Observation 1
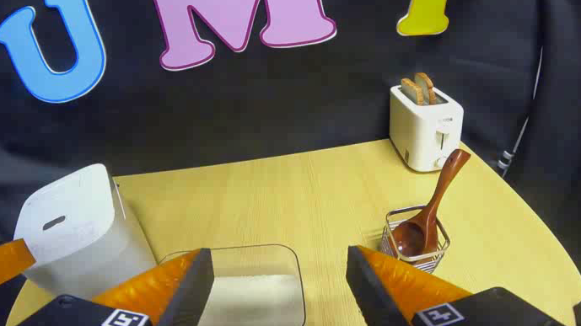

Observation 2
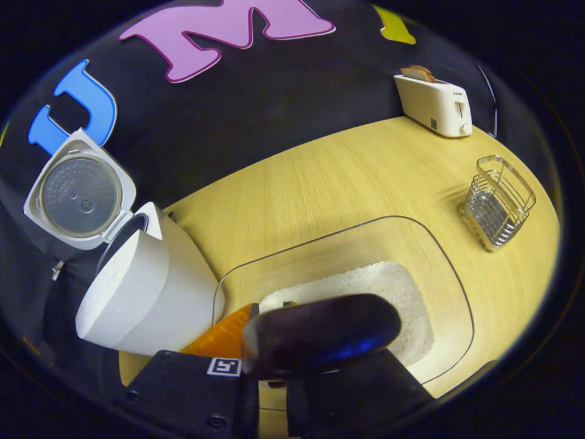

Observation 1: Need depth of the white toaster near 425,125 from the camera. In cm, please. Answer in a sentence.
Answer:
Seen from the camera, the white toaster near 425,125 lies at a depth of 51.6 cm.
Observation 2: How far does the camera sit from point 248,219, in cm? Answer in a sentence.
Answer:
Point 248,219 sits 41.6 cm from the camera.
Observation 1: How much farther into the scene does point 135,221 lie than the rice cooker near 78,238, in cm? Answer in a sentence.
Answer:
Relative to the rice cooker near 78,238, point 135,221 is further back by 18.2 cm.
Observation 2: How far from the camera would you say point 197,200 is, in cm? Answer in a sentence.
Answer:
Measured from the camera, point 197,200 is 54.8 cm away.
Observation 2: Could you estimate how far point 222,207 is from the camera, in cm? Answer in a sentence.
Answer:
The picture puts point 222,207 at a depth of 47.8 cm.
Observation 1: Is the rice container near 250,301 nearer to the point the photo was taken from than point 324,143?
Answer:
Yes.
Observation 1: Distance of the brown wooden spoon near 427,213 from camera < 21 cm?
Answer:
No.
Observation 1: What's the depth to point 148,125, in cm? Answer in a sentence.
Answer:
Point 148,125 has a depth from the camera of 58.6 cm.
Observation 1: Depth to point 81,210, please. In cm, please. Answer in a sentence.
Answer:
From where the picture was taken, point 81,210 is about 31.8 cm away.
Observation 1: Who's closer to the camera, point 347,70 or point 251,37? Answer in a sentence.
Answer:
Of point 347,70 and point 251,37, the lower depth value goes to point 251,37.
